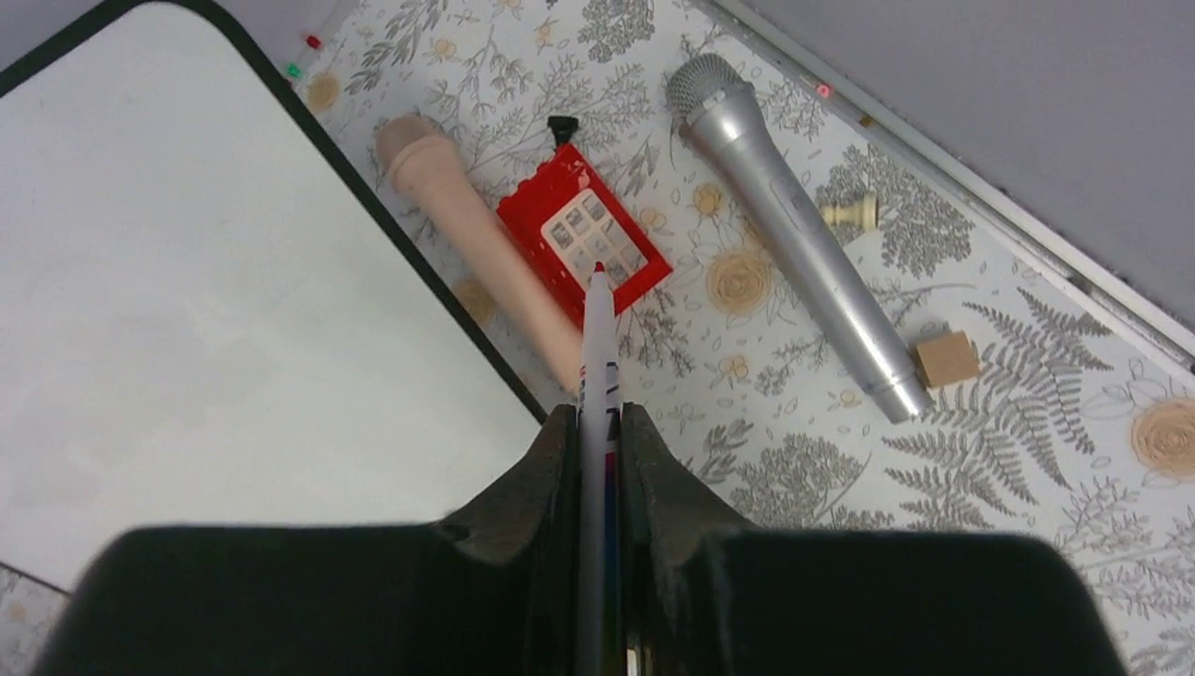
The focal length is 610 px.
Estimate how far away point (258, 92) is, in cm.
21.3
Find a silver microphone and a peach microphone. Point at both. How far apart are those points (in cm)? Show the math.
Silver microphone: pixel (710, 95), depth ≈ 33.5 cm
Peach microphone: pixel (416, 151), depth ≈ 38.6 cm
Offset in the image plane ≈ 17.9 cm
Depth offset = 38.6 - 33.5 = 5.1 cm
Straight-line distance = sqrt(offset in the image plane^2 + depth offset^2) = sqrt(17.9^2 + 5.1^2) = 18.6 cm
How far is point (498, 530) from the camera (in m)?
0.075
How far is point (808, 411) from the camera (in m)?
0.359
